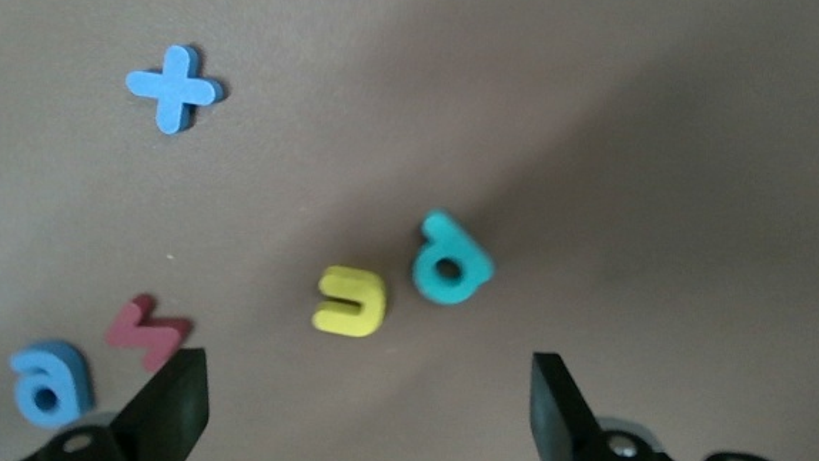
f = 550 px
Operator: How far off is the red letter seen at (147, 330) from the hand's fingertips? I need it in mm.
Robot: 96
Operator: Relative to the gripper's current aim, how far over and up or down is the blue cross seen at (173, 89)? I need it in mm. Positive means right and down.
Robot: [-68, -82]
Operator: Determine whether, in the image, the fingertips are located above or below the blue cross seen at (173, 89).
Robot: below
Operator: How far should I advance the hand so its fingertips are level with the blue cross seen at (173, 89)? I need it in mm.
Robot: 31
